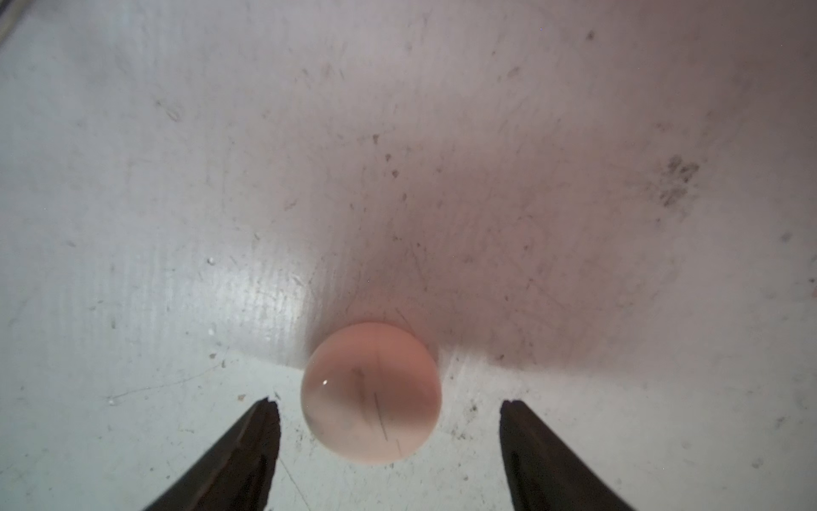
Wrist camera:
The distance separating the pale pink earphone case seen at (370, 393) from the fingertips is 1.3 centimetres.
